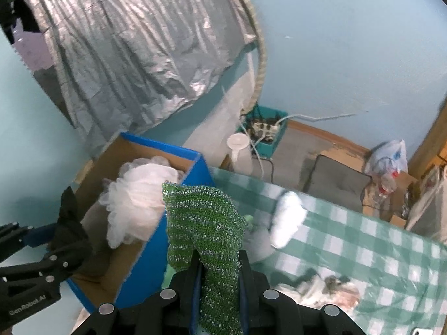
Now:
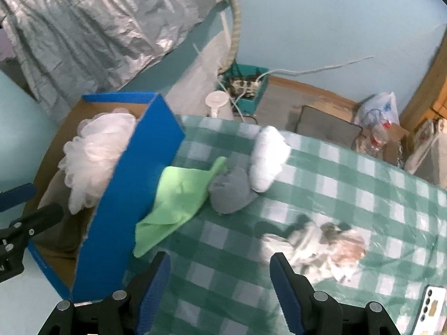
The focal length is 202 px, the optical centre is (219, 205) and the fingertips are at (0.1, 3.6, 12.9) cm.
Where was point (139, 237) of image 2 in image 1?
[168, 274]
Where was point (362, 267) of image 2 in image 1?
[356, 313]
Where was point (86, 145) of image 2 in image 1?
[131, 191]
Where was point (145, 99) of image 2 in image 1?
[188, 156]
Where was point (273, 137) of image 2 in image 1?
[293, 201]
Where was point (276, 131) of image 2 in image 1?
[295, 195]
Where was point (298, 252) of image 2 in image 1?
[305, 300]
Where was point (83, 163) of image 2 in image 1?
[126, 205]
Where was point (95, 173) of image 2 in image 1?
[138, 217]
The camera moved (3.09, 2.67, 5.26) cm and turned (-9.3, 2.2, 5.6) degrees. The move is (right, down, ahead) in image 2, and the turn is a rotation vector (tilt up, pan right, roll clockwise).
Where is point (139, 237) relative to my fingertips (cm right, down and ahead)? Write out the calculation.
Same point in image 1: (168, 274)
Lens distortion: too large to triangulate
Estimated depth ≈ 28.8 cm
Right of the camera ≈ -12.2 cm
Down from the camera ≈ 4.9 cm
From the fingertips = (right, down, depth) − fingertips = (-12.2, 4.9, 28.8) − (0.1, 3.6, 12.9) = (-12.3, 1.3, 15.9) cm
Would closing now pinch that exact spot? no
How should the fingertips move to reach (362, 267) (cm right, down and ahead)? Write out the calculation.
Same point in image 1: (356, 313)
Lens distortion: too large to triangulate
Estimated depth ≈ 22.2 cm
Right of the camera ≈ 20.2 cm
Down from the camera ≈ 8.9 cm
From the fingertips = (right, down, depth) − fingertips = (20.2, 8.9, 22.2) − (0.1, 3.6, 12.9) = (20.1, 5.3, 9.3) cm
Would closing now pinch that exact spot? no
